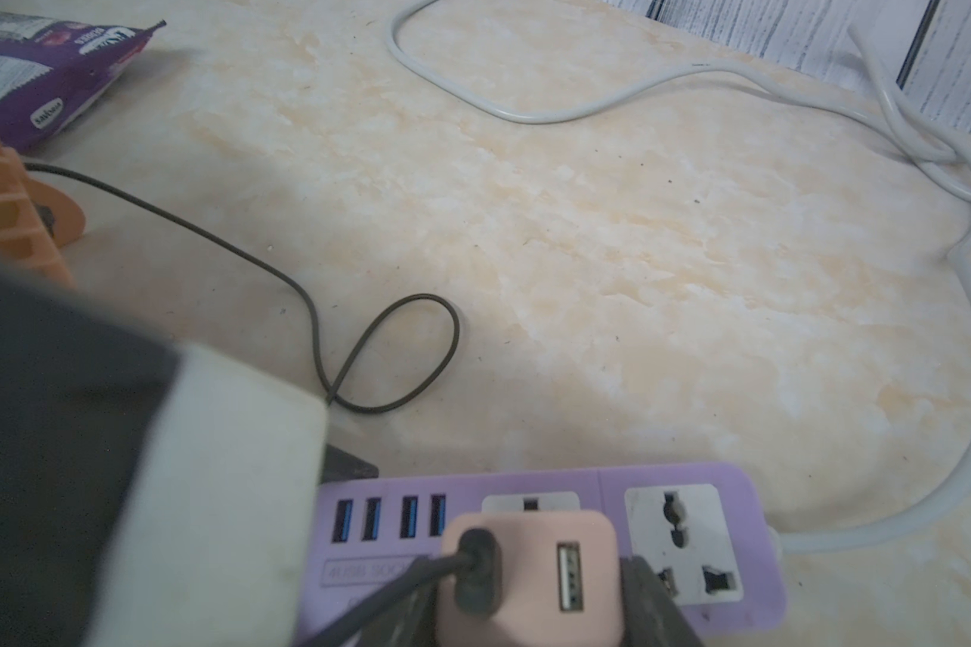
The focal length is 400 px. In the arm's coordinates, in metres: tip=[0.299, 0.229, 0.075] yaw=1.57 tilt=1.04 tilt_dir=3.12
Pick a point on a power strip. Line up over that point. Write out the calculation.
Power strip: at (686, 517)
Where the gripper would land: (530, 555)
Offset right in the image ~ 0.051 m
Offset up in the image ~ 0.013 m
Image right, in the arm's axes = (cos(yaw), sin(yaw)) = (cos(1.57), sin(1.57)) = (0.001, 1.000)
Image up, in the arm's axes = (-sin(yaw), cos(yaw)) = (-1.000, 0.001)
Move = offset right * image right + offset up * image up = 0.051 * (0.001, 1.000) + 0.013 * (-1.000, 0.001) = (-0.013, 0.051) m
Goal = tip + move = (0.299, 0.229) + (-0.013, 0.051) = (0.286, 0.280) m
Distance to move = sqrt((-0.013)**2 + 0.051**2) = 0.053 m
Lined up already (within 0.02 m)? 0.053 >= 0.02, so no
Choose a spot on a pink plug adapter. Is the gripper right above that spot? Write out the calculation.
Pink plug adapter: at (559, 610)
Where the gripper would land: (530, 555)
Offset right in the image ~ 0.005 m
Offset up in the image ~ -0.010 m
Image right, in the arm's axes = (cos(yaw), sin(yaw)) = (cos(1.57), sin(1.57)) = (0.001, 1.000)
Image up, in the arm's axes = (-sin(yaw), cos(yaw)) = (-1.000, 0.001)
Move = offset right * image right + offset up * image up = 0.005 * (0.001, 1.000) + (-0.010) * (-1.000, 0.001) = (0.010, 0.005) m
Goal = tip + move = (0.299, 0.229) + (0.010, 0.005) = (0.309, 0.234) m
Distance to move = sqrt(0.010**2 + 0.005**2) = 0.011 m
Lined up (within 0.02 m)? 0.011 < 0.02, so yes
